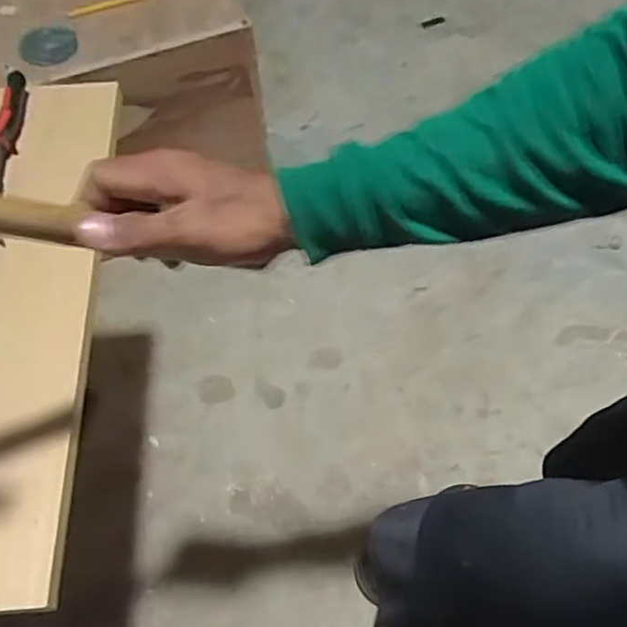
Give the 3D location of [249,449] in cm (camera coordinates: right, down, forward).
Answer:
(-12.4, 27.5, 123.1)

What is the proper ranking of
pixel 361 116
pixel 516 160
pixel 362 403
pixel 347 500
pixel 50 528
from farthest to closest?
1. pixel 361 116
2. pixel 362 403
3. pixel 347 500
4. pixel 50 528
5. pixel 516 160

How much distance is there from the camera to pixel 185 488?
118.8 cm

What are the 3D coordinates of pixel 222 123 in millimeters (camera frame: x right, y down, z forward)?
(-177, -370, 1342)

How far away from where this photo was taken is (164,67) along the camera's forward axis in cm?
122.1

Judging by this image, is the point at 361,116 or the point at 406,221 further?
the point at 361,116

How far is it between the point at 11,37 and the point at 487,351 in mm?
1069

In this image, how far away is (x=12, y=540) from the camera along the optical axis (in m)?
0.509

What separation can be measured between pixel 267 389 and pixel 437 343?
1.262 ft

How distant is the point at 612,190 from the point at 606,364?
1051 mm

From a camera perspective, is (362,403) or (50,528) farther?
(362,403)

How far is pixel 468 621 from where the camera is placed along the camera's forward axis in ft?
1.243

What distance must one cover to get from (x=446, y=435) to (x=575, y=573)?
90.2 centimetres

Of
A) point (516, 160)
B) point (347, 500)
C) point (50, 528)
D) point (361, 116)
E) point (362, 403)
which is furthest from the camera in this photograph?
point (361, 116)

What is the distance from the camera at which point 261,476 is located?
47.47 inches

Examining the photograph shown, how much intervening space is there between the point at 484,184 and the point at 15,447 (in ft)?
1.484

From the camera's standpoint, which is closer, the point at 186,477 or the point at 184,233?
the point at 184,233

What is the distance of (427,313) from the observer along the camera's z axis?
1396mm

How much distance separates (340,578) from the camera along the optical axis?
3.485 ft

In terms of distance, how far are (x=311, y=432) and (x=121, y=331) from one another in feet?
1.576

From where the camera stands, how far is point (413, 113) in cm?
192.0

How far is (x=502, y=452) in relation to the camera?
1207 millimetres

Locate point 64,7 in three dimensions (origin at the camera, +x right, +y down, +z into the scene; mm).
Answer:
(-444, -540, 1254)
